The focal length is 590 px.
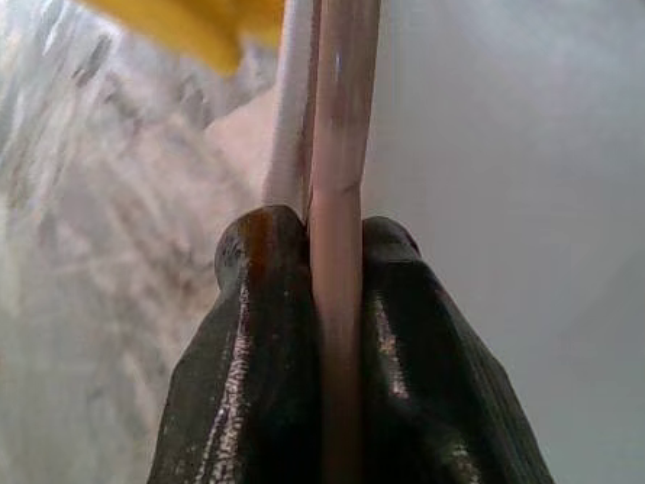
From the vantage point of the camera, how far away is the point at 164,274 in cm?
122.6

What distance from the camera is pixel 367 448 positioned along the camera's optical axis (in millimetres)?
65

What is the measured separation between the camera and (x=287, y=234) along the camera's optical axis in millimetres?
76

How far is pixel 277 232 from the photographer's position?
0.075 metres

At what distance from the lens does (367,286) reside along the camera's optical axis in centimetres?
7.1

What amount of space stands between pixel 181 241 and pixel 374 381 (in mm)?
1180

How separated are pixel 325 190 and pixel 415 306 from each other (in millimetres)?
21

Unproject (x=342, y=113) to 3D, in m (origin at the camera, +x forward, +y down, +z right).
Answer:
(0.079, -0.017, 0.003)

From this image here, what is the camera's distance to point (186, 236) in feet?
3.924

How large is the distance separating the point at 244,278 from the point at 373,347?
0.055 feet

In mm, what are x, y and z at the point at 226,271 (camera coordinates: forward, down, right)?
(74, 4, -12)

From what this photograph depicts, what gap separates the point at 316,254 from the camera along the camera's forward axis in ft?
0.243

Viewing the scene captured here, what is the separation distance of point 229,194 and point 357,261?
107.8 cm

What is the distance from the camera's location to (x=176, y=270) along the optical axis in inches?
47.42

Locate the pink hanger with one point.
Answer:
[344,47]
